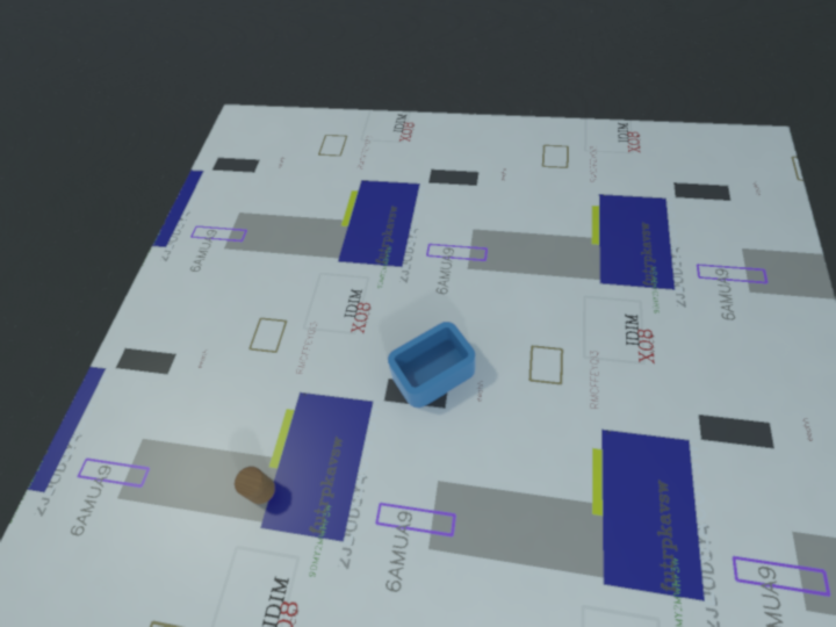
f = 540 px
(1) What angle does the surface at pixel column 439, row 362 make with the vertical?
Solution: 90 deg
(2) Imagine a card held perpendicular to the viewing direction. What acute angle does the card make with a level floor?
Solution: 32 deg
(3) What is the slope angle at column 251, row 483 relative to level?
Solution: 1 deg
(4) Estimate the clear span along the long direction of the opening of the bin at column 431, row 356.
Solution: 62 mm
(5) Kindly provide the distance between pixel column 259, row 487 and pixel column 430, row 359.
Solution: 193 mm
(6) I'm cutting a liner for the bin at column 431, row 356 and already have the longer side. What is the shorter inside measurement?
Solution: 38 mm
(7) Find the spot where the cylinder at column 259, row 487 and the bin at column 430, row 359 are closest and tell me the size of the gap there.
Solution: 141 mm
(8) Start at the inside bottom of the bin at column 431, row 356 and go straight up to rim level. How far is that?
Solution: 27 mm
